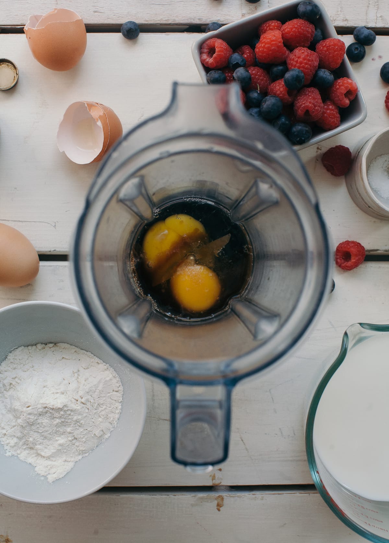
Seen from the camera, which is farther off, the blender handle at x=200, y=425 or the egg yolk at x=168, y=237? I'd go with the egg yolk.
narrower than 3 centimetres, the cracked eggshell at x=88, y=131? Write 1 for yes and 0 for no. 0
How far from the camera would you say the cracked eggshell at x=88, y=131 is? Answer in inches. 18.7 inches from the camera.
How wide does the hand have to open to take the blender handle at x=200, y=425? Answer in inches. I'd say 1.2 inches.
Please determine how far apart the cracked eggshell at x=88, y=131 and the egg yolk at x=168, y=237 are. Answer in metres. It comes to 0.111 metres.
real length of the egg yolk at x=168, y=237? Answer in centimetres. Somewhere around 4.2 centimetres.
